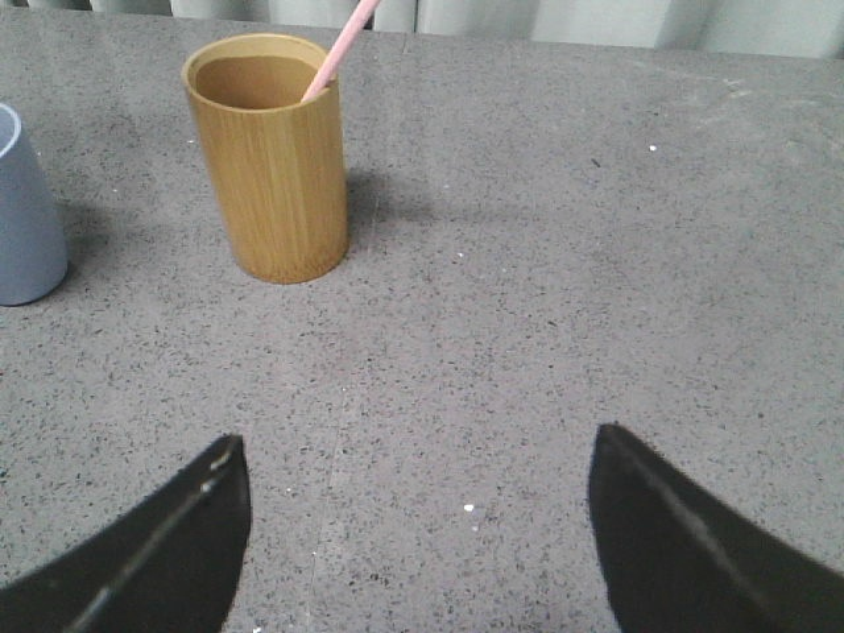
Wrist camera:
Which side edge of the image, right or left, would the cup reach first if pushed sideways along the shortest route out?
left

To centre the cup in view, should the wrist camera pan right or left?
left

